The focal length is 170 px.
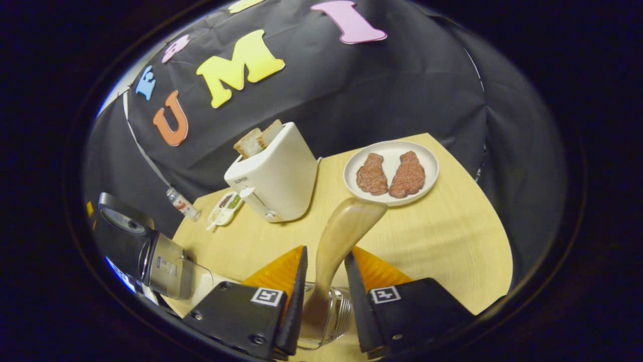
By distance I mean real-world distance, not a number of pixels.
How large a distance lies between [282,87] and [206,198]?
2.303 ft

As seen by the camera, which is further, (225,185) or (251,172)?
(225,185)

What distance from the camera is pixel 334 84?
438 mm

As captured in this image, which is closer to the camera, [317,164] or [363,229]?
[363,229]

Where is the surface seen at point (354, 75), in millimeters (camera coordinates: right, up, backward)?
(103, 412, -411)

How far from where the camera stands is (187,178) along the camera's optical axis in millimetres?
721

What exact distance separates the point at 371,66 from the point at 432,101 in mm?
268

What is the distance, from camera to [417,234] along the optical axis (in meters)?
0.202

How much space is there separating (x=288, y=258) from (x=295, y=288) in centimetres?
4.2

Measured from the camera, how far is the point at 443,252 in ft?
0.518

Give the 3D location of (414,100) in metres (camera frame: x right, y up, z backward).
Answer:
(0.329, 0.347, -0.439)

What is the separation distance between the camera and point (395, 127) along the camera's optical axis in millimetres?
523

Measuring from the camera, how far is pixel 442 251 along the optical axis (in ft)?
0.521

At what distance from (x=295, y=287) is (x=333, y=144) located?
0.567 meters

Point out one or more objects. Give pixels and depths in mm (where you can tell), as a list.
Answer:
- cooker (150, 257)
- small bottle (183, 203)
- wooden spoon (346, 223): 94 mm
- white toaster (276, 176): 272 mm
- clear glass chopstick holder (333, 311)

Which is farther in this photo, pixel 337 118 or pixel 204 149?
pixel 204 149

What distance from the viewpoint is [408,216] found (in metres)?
0.233

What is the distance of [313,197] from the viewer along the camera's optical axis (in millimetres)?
371
